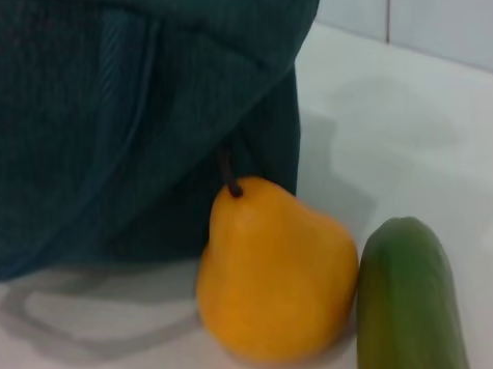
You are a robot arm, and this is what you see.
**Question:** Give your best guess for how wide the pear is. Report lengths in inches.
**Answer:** 2.6

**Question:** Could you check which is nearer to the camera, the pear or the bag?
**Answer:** bag

